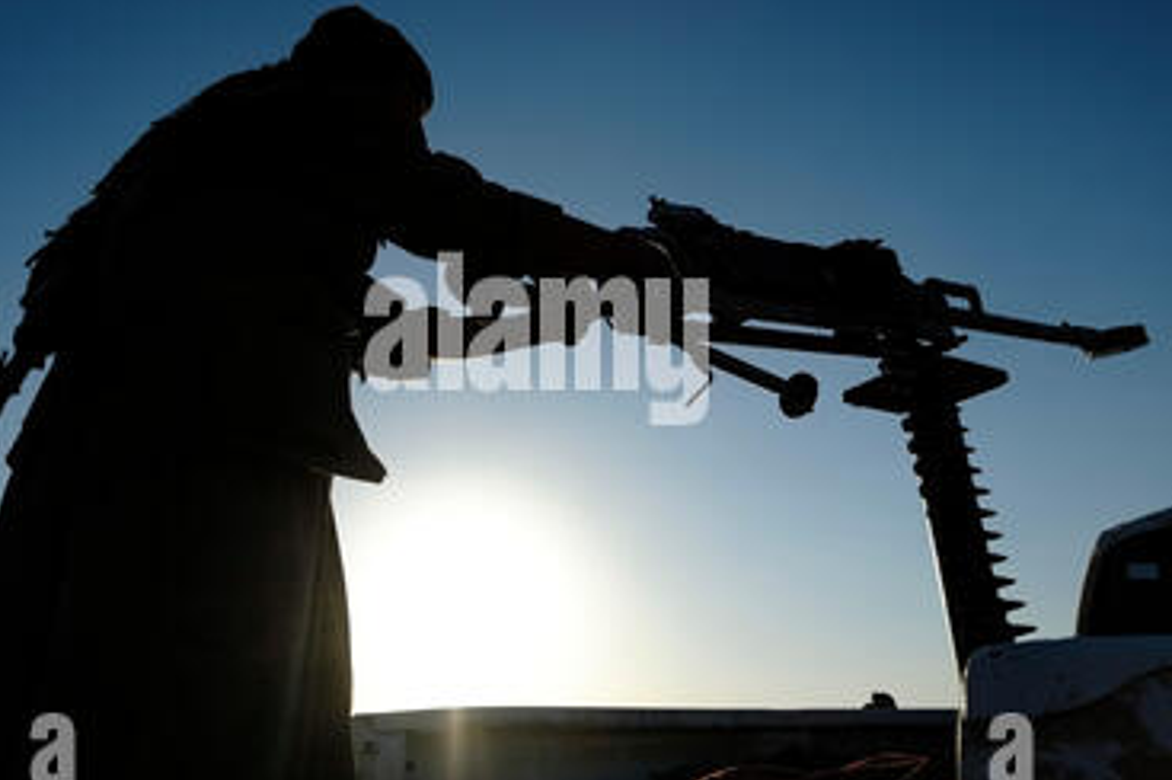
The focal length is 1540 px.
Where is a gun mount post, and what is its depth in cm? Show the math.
Position in the image: (950, 487)
Edge pixels: (914, 350), (988, 644)
Size in the image = sqrt((988 - 914)^2 + (644 - 350)^2) = 303 px
Physical size ≈ 52.0 cm
Distance = focal length * physical size / size in the image = 1540 * 52.0 / 303 = 264.3 cm
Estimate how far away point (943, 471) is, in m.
2.681
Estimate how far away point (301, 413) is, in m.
1.196
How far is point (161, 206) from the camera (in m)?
1.254
